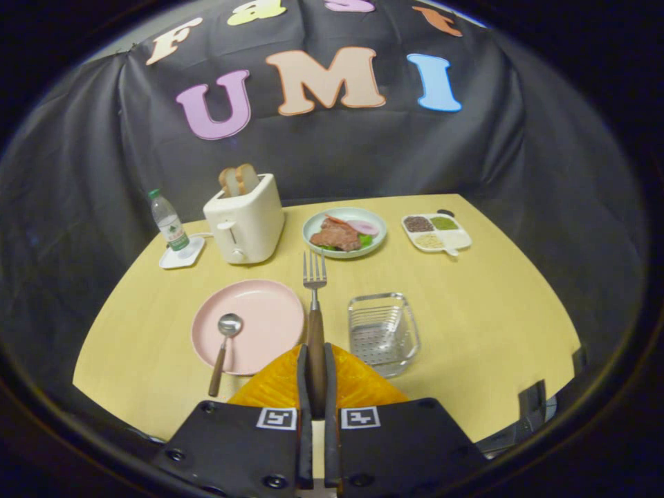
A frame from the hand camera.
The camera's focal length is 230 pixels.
From the lens, the divided dish at (436, 232) is about 515 millimetres away.
Relative to the camera, the spoon at (223, 349) sits at a depth of 284 millimetres.
From the camera's viewpoint, the farther of the pink plate at (265, 311) and the bottle at (169, 221) is the bottle.
Measured from the camera, point (343, 205) is 721 millimetres away.
Checking the white toaster at (245, 221) against point (185, 171), the one with less depth is the white toaster at (245, 221).
